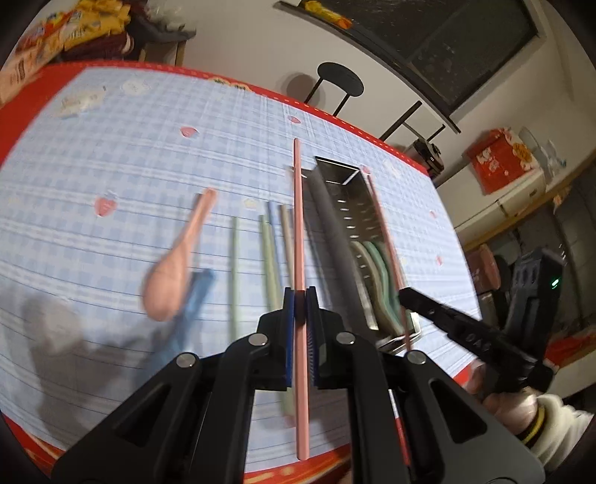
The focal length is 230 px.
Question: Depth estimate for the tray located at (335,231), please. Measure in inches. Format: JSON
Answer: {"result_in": 11.3}

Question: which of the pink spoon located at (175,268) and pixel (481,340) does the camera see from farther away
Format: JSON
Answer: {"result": "pink spoon located at (175,268)"}

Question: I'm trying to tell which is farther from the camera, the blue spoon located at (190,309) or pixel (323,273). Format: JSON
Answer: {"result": "pixel (323,273)"}

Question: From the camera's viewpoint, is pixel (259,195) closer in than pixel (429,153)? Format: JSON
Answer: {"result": true}

